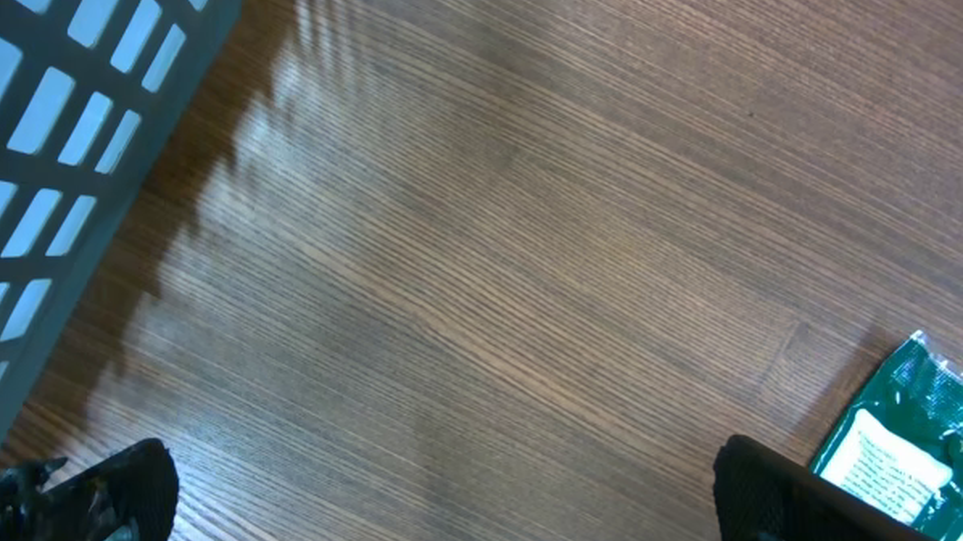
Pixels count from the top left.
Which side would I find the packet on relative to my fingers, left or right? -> Right.
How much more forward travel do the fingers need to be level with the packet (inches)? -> 4.5 inches.
